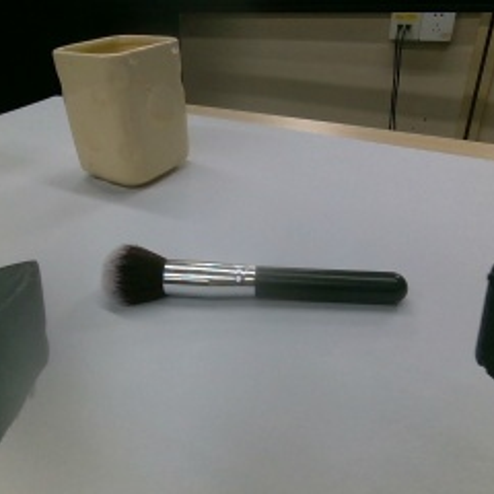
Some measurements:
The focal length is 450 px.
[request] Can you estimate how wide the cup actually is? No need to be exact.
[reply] Approx. 0.10 m
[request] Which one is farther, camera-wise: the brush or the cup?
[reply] The cup
